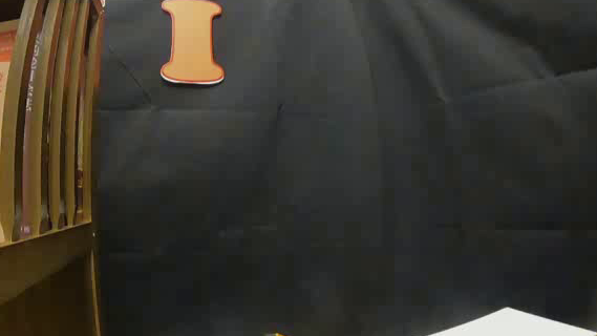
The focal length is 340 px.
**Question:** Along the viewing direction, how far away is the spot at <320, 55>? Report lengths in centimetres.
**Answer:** About 89.3cm from the camera.

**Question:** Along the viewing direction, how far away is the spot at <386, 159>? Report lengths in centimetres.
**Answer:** About 91.1cm from the camera.

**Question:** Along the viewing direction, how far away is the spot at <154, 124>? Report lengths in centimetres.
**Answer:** About 67.6cm from the camera.

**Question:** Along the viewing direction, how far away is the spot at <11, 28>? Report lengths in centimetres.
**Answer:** About 27.6cm from the camera.

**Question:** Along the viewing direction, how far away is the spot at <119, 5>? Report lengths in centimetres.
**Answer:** About 68.1cm from the camera.

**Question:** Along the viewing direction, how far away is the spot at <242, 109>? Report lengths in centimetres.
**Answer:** About 76.6cm from the camera.

